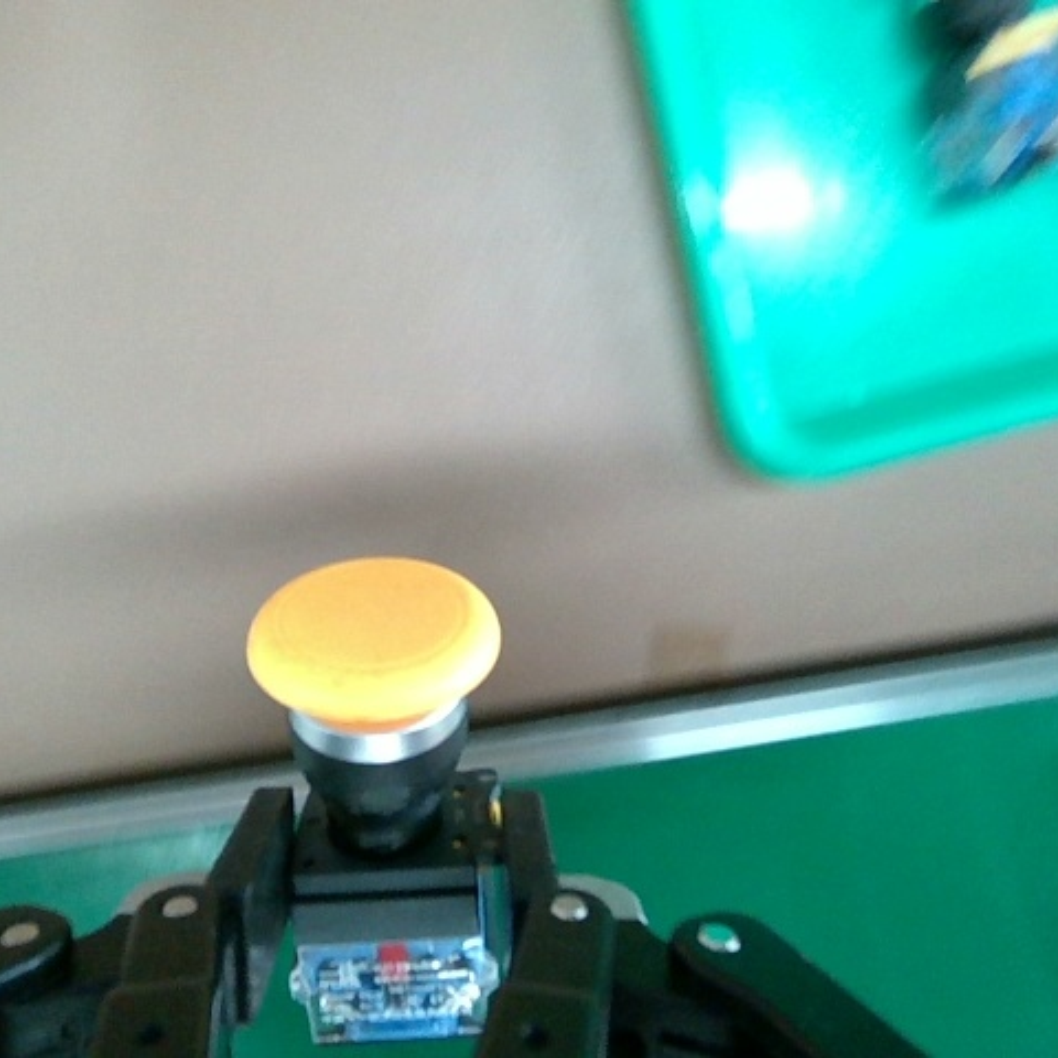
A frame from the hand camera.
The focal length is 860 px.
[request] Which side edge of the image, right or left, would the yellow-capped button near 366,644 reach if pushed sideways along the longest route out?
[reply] right
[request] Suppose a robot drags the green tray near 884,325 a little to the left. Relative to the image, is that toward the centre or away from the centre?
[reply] toward the centre
